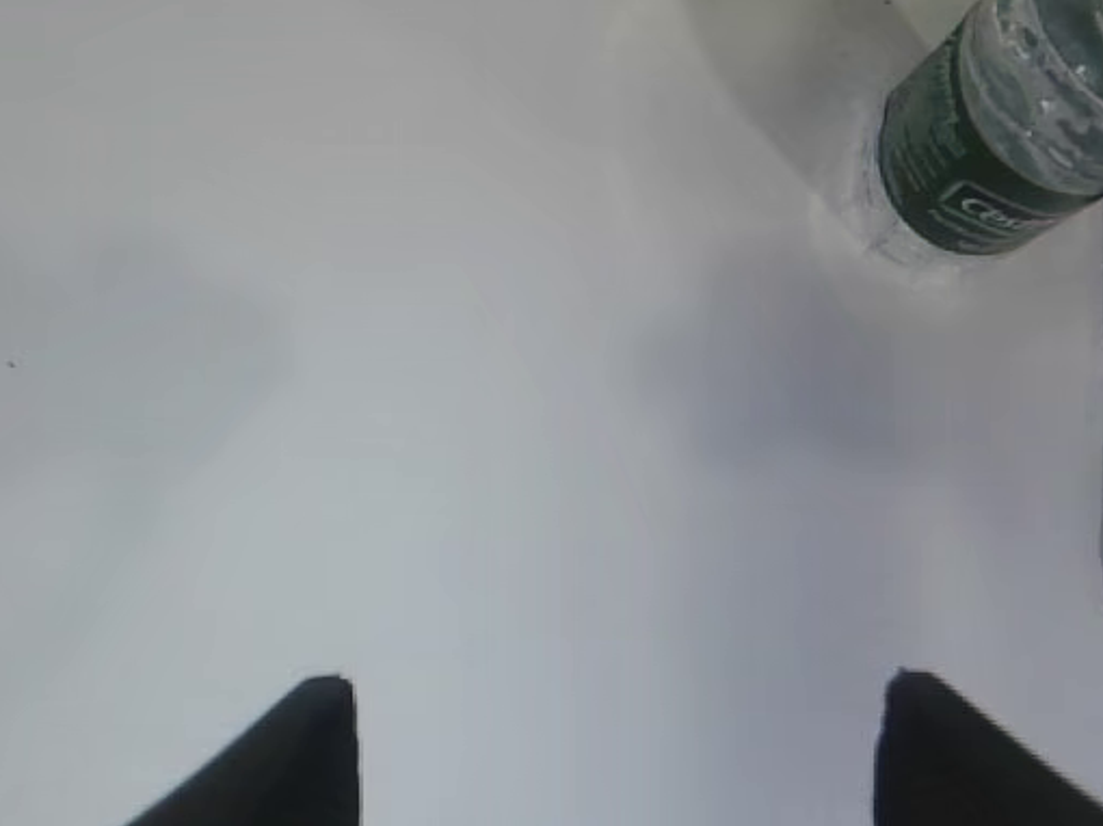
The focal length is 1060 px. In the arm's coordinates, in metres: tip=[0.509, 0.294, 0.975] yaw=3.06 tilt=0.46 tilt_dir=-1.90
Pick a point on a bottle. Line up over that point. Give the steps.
Bottle: pixel (1062, 94)
Where the gripper would land: (526, 629)
Offset right in the image: about 0.110 m
Offset up in the image: about 0.125 m
Image right, in the arm's axes = (cos(yaw), sin(yaw)) = (cos(3.06), sin(3.06)) = (-0.997, 0.082)
Image up, in the arm's axes = (-sin(yaw), cos(yaw)) = (-0.082, -0.997)
Move = offset right * image right + offset up * image up = 0.110 * (-0.997, 0.082) + 0.125 * (-0.082, -0.997) = (-0.120, -0.116) m
Target = tip + move = (0.509, 0.294) + (-0.120, -0.116) = (0.389, 0.178) m
Distance to move = sqrt((-0.120)^2 + (-0.116)^2) = 0.167 m
Lined up before moving (within 0.02 m)? 0.167 >= 0.02, so no
